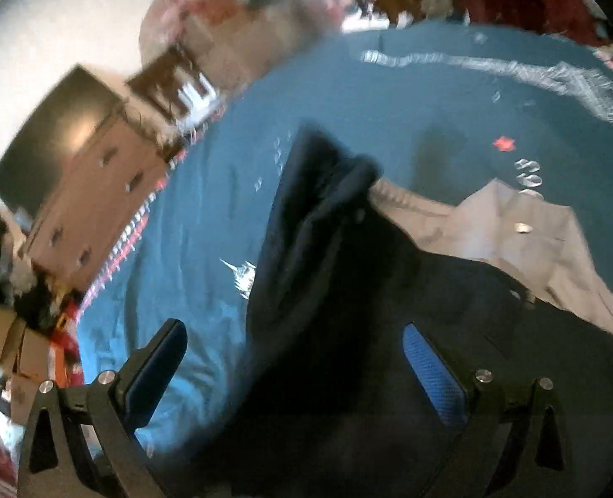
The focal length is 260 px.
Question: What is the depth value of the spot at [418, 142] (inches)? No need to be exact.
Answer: 12

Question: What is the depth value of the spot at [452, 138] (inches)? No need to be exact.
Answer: 11

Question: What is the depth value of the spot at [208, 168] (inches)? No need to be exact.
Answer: 19

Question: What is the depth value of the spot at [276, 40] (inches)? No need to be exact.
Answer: 50

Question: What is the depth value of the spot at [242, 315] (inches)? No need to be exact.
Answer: 11

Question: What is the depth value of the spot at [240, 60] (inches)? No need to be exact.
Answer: 46

